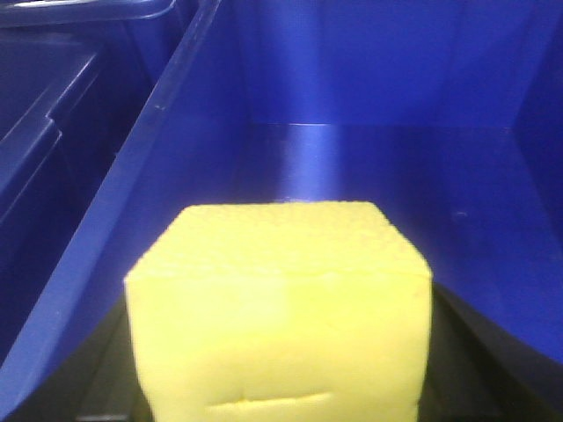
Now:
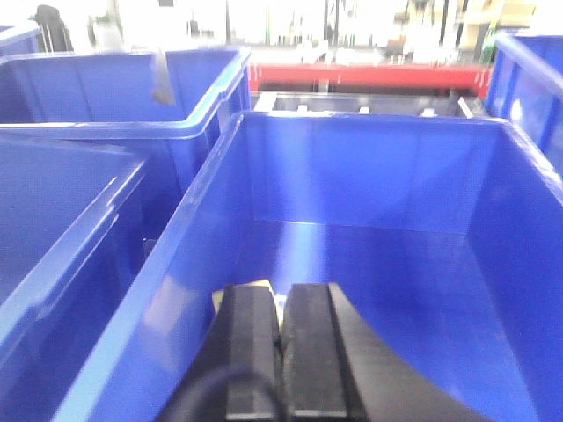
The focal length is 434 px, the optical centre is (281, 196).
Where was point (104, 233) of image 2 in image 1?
[41, 156]
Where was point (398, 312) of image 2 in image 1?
[429, 231]
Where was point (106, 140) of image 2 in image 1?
[45, 25]
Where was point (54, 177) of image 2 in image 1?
out of view
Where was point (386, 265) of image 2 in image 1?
[414, 173]
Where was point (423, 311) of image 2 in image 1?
[460, 228]
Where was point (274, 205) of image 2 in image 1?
[274, 104]
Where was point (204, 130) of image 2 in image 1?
[174, 4]
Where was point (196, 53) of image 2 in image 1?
out of view
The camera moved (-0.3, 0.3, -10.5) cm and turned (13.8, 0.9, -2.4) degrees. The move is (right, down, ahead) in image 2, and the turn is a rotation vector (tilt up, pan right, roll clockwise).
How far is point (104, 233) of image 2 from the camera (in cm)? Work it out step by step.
Match in image 1: (41, 156)
Lens distortion: small
With the camera's turn undone = (41, 156) rotated by (-13.8, -0.9, 2.4) degrees = (31, 251)
Parallax in x = 31 - 104 = -73 px
Pixels from centre = 31 - 281 = -250 px
Depth = (focal length * move right - pixels from centre * move ahead) / parallax = (434 * (-0.3) - (-250) * (-10.5)) / (-73) = (-130.2 - 2625) / (-73) = -2755.2 / (-73) = 37.7 cm
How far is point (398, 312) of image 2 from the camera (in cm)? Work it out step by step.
Match in image 1: (429, 231)
Lens distortion: small
With the camera's turn undone = (429, 231) rotated by (-13.8, -0.9, 2.4) degrees = (425, 346)
Parallax in y = 346 - 312 = 34 px
Pixels from centre = 346 - 196 = 150 px
Depth = (focal length * move down - pixels from centre * move ahead) / parallax = (434 * 0.3 - 150 * (-10.5)) / 34 = (130.2 - (-1575)) / 34 = 1705.2 / 34 = 50.2 cm
